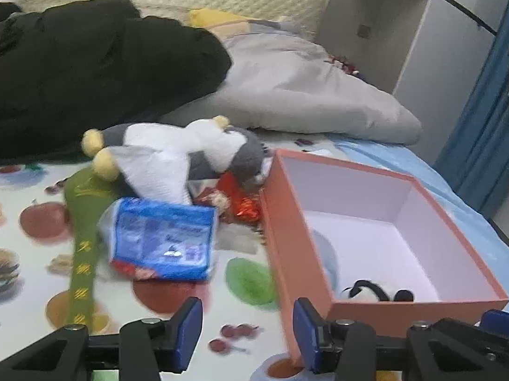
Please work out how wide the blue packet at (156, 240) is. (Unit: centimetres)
10.1 cm.

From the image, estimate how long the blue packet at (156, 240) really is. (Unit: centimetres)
15.0 cm.

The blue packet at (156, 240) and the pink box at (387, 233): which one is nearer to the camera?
The blue packet.

